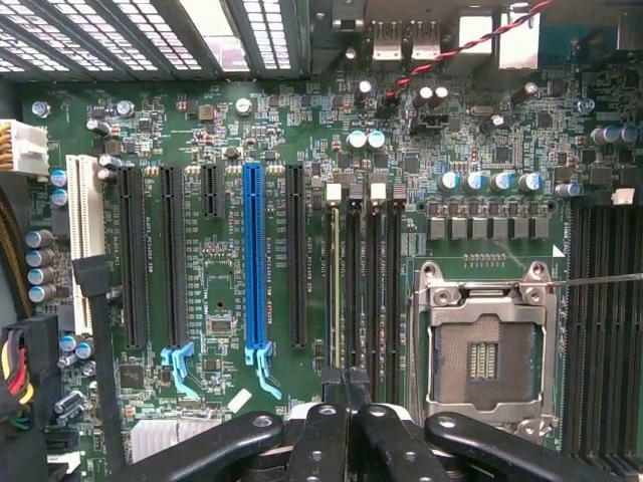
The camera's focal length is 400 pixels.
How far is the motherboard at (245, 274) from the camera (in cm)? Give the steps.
Physical span ≈ 28.0 cm
Endpoints: (38, 285), (592, 256)
Span in pixels = √((592 − 38)² + (285 − 256)²) = 555 px
Distance = focal length × physical span ÷ span in pixels = 400 × 28.0 ÷ 555 = 20.2 cm
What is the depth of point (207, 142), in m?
0.196
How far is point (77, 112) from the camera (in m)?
0.195
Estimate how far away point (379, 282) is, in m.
0.201
